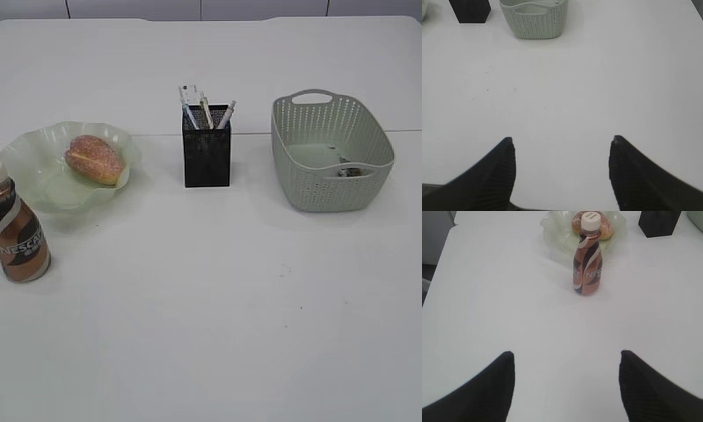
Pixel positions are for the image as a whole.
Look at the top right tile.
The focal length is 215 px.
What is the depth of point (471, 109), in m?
0.41
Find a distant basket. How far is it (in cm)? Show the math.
Position in the image: (534, 18)
Edges: (505, 19), (564, 19)
Apparent size = 564 − 505 = 59 px
True size ≈ 13.5 cm
Distance from the camera = focal length × true size / apparent size = 215 × 13.5 / 59 = 49.2 cm
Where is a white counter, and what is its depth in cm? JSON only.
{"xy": [597, 87], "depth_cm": 43.0}
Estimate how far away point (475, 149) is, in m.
0.36
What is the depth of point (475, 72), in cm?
46.9
